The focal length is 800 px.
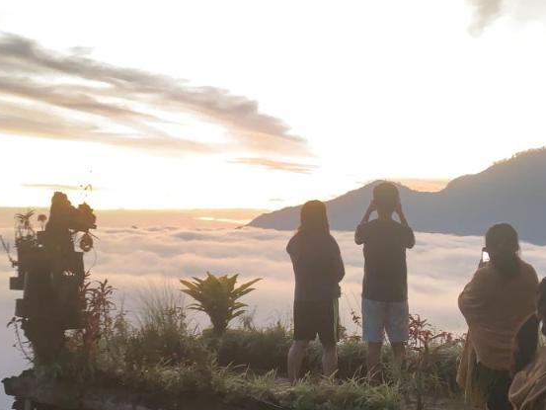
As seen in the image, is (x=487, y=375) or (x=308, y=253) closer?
(x=487, y=375)

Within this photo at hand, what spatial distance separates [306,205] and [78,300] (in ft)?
9.44

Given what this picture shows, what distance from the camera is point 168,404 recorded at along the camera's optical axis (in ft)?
28.1

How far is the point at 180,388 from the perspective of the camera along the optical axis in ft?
27.9

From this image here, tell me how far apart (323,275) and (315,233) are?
0.50 metres

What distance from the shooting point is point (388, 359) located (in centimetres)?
1110

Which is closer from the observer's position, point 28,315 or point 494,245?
point 494,245

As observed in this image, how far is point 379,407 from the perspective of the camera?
7.48 m

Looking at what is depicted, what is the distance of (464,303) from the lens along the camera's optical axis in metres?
7.86

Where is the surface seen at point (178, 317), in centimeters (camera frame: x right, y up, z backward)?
(-115, -137, -968)

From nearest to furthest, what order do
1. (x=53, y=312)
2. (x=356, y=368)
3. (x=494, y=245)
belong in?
(x=494, y=245), (x=53, y=312), (x=356, y=368)

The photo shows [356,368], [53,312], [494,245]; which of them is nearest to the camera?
[494,245]

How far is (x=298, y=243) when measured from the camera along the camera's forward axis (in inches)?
372

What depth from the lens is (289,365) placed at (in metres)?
9.82

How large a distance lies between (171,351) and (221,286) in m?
3.01

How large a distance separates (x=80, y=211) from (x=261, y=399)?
3.05 metres

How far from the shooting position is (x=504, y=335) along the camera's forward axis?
7639mm

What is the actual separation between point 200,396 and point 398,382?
6.77 ft

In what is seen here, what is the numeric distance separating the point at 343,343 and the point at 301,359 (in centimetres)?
211

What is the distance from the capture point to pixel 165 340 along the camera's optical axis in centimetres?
932

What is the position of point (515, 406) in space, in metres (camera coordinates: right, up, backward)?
(1.15, -0.96, -3.83)

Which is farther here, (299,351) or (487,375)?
(299,351)

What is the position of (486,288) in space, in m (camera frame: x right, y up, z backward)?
(2.01, -0.80, -7.64)
